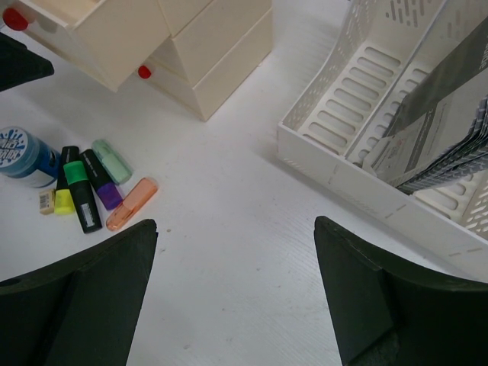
Compared with the red knob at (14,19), the small yellowish eraser is, in distance from the camera, farther.
Best lateral move for the gripper to line up with the blue jar: left.
the location of the small yellowish eraser at (46,196) relative to the blue jar at (29,162), in camera left/right, up/down, forward/back: 0.3 centimetres right, 4.6 centimetres down and 3.1 centimetres forward
To line up with the gripper, the red knob should be shifted sideways, as seen in the image, to the right.
